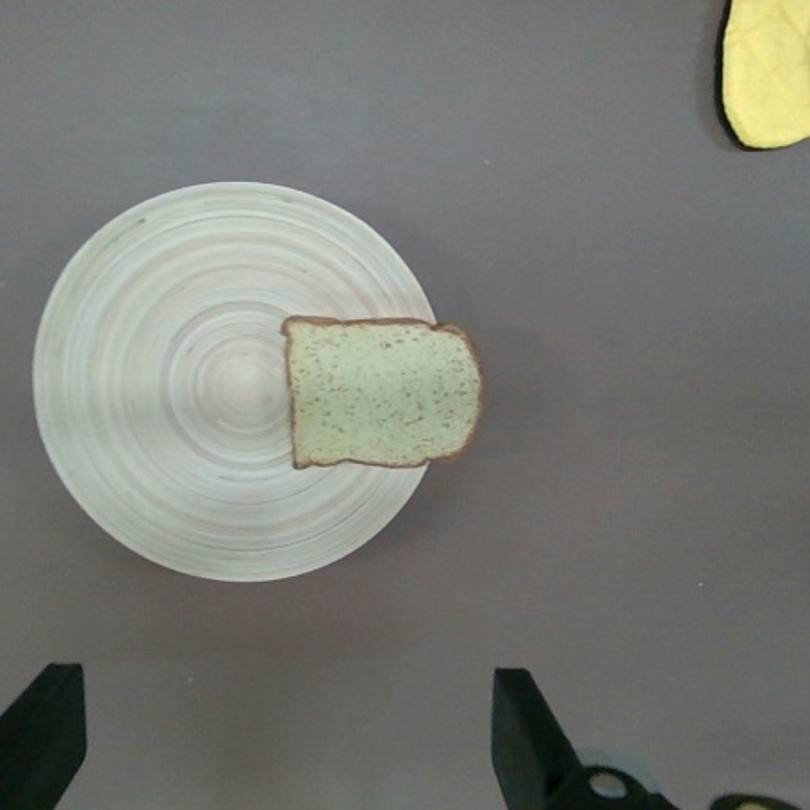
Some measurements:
Between the oven mitt at pixel (780, 100) and the plate at pixel (161, 395), what's the distance?
Answer:
19.9 in
Determine the physical width of the bread at pixel (388, 395).
Answer:
5.5 in
